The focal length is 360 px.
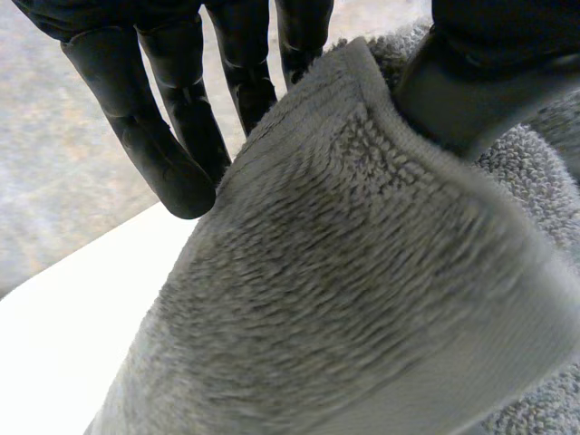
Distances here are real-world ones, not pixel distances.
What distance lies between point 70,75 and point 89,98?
40 millimetres

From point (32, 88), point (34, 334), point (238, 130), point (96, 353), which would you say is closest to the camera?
point (96, 353)

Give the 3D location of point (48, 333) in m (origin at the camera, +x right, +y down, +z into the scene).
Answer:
(-0.301, 0.141, 0.438)

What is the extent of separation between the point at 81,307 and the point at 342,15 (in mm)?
679

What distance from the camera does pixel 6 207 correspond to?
1.896ft

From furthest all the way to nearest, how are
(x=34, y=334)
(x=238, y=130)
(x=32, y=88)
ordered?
(x=238, y=130) → (x=32, y=88) → (x=34, y=334)

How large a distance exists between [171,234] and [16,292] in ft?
1.052

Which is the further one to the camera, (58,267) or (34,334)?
(58,267)

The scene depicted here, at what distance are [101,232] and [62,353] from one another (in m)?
0.299

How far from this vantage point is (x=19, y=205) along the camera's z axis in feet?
1.917

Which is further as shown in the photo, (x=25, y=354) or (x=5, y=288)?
(x=5, y=288)

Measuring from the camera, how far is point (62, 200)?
23.87 inches

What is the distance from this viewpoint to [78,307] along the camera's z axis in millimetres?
457

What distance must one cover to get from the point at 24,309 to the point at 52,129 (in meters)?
0.285

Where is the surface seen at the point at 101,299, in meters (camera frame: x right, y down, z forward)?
(-0.239, 0.100, 0.447)

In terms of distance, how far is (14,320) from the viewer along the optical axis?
512mm

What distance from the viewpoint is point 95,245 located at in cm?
62.1

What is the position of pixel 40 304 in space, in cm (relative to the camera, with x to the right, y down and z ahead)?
(-36.7, 12.4, 51.7)

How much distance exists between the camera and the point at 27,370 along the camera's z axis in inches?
15.47

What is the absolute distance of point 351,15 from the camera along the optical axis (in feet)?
2.301

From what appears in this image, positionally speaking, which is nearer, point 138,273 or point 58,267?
point 138,273

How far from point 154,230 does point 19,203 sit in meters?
0.240

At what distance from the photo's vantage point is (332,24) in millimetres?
691
